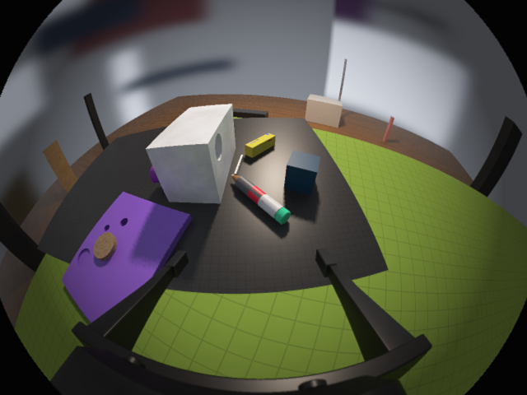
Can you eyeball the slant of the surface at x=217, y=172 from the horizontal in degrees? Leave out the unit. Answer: 89
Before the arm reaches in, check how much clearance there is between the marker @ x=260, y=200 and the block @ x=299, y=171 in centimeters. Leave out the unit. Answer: 3.4
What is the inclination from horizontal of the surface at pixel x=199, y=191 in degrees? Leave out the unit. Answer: 90
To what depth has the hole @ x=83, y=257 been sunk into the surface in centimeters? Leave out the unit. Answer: 0.3
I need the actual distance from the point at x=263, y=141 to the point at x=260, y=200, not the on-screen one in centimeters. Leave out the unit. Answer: 13.8
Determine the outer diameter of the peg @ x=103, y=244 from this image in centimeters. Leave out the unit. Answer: 3.9
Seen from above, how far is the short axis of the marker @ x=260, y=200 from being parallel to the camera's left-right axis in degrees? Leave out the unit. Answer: 43
